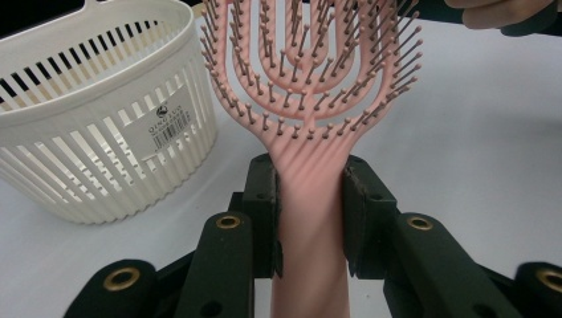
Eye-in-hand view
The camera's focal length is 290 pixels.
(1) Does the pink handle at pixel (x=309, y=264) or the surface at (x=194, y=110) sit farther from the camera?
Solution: Probably the surface at (x=194, y=110).
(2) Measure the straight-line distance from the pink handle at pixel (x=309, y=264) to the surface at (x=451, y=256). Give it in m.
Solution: Roughly 0.040m.
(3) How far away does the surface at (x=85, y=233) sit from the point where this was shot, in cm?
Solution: About 20.0cm from the camera.
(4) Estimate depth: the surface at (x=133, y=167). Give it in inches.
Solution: It's about 7.0in away.
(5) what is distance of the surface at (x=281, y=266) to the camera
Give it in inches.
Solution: I'd say 3.4in.
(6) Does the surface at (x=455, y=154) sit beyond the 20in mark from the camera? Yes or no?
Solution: no
